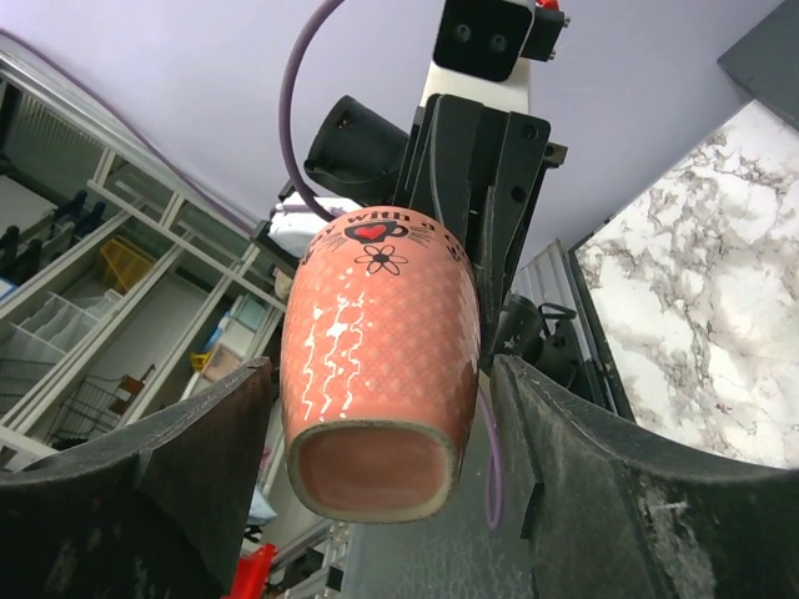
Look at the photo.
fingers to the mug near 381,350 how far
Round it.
About 3 cm.
